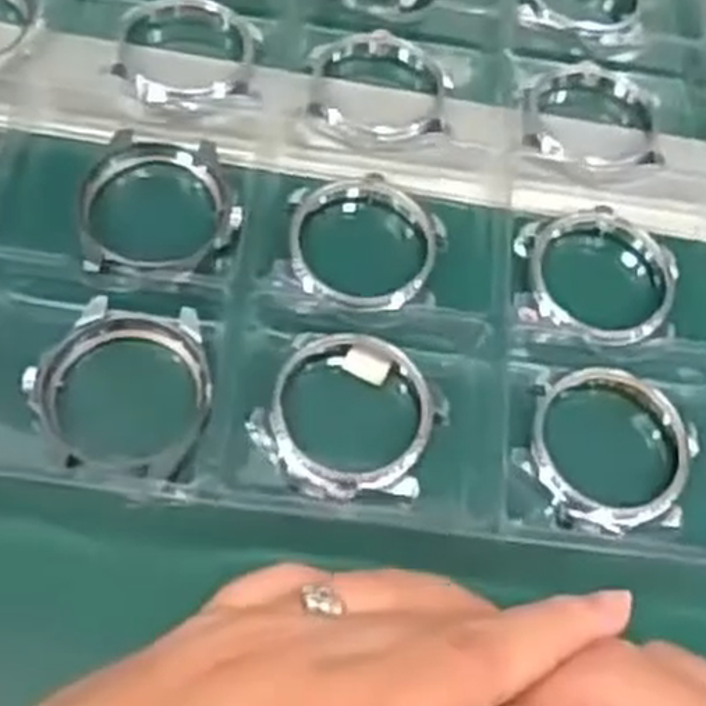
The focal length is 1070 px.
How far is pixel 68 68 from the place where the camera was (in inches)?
13.11

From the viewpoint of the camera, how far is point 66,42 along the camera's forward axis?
33.9 cm

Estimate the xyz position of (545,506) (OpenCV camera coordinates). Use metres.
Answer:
(0.051, 0.040, 0.285)

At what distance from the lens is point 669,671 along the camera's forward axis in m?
0.222

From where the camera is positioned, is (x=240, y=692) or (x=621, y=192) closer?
(x=240, y=692)

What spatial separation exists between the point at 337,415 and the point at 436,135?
103 mm

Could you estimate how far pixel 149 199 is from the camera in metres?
0.320

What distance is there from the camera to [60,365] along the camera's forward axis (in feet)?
0.937

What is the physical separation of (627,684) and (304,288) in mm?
141

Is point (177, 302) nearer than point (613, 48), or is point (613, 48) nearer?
point (177, 302)

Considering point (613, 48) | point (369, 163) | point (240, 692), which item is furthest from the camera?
point (613, 48)

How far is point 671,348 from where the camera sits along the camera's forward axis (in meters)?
0.302

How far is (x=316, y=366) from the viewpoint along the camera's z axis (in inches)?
11.68

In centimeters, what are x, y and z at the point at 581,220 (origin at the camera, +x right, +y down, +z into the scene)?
(7.0, -4.1, 32.4)

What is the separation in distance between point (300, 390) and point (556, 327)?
0.077 m

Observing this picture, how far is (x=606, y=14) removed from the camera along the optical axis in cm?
39.2

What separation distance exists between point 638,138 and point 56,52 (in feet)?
0.628

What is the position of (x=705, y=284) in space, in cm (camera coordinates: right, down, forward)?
(11.2, -2.2, 33.8)

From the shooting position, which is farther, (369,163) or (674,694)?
(369,163)

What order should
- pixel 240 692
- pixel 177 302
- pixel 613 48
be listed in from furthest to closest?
pixel 613 48, pixel 177 302, pixel 240 692

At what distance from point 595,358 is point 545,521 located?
49 mm

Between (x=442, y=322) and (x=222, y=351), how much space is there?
0.063 m

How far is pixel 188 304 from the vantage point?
11.68 inches
